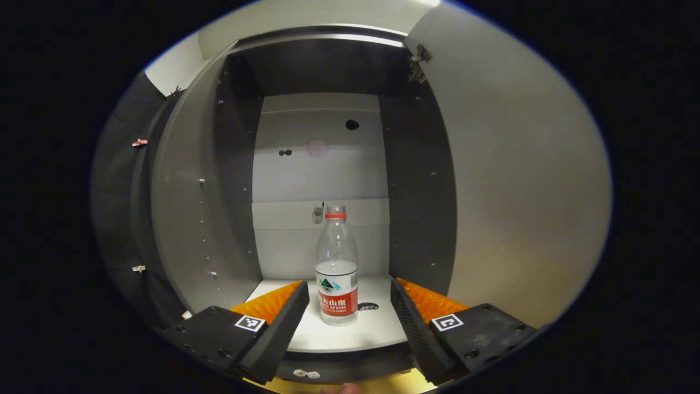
Q1. Where along the depth axis is the white cabinet shelf near x=378, y=329, counting from the camera (metres)?
A1. 0.208 m

Q2. How far from the camera would you say the bottle near x=336, y=267 is (metres)?
A2. 0.229 m

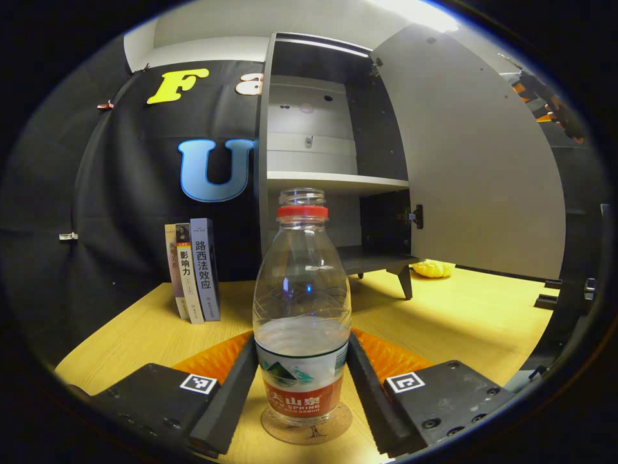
Q3. Where along the depth axis is the spot at pixel x=311, y=289, counting from the camera (metres)?
A3. 0.100 m

Q4. How far from the camera would you say the spot at pixel x=246, y=167 is (metres)?
A4. 0.739 m

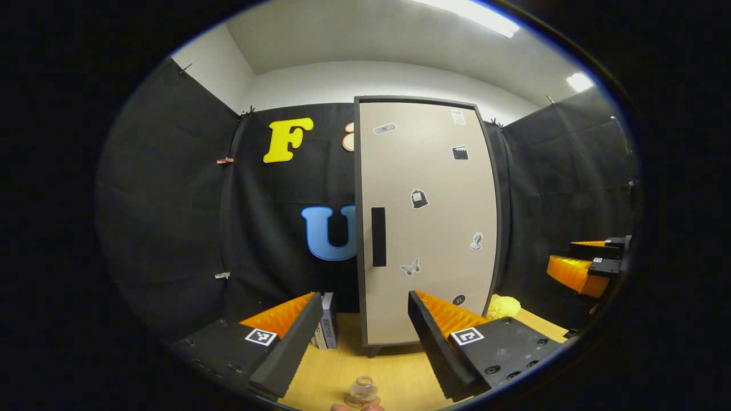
Q5. Where along the depth axis is the tall beige cabinet near x=428, y=229, counting from the camera (metres)?
A5. 0.411 m

Q6. How far from the camera would you say the spot at pixel x=459, y=270 is (metres)?
A6. 0.403 m

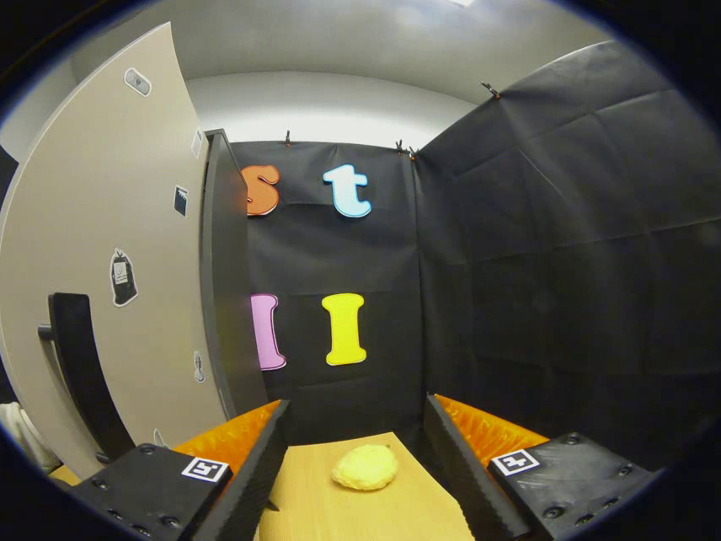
Q7. Where along the depth axis is the spot at pixel x=456, y=147, counting from the camera (metres)?
A7. 0.834 m

Q8. How far from the camera would you say the spot at pixel x=137, y=172 is (metres)?
A8. 0.182 m

